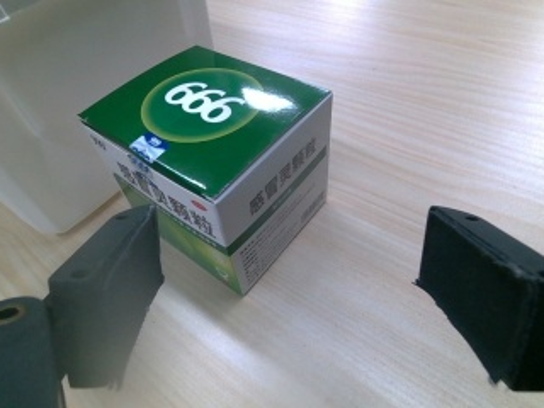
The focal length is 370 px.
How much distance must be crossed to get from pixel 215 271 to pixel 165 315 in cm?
3.2

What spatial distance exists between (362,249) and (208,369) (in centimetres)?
9.6

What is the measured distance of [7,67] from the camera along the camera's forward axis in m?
0.146

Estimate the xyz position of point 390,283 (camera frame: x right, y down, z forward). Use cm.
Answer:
(5.7, 3.8, 18.2)

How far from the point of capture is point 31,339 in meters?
0.053

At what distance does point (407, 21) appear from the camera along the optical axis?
13.50 inches

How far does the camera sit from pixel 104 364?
0.222 feet

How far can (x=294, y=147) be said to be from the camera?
0.501ft

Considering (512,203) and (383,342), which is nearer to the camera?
(383,342)

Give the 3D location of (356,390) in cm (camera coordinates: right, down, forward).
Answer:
(3.4, 7.6, 15.2)

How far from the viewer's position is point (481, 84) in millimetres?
275

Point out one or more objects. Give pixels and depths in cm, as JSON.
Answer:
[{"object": "box", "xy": [225, 145], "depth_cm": 14.0}, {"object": "bin wall", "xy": [43, 128], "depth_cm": 17.0}]

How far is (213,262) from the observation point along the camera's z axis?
17.1 cm

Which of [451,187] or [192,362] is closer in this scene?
[192,362]

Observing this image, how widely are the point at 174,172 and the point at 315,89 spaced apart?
0.071m

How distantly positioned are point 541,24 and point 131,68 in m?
0.334

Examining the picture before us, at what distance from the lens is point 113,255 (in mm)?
72

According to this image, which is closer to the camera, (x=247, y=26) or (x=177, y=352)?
(x=177, y=352)
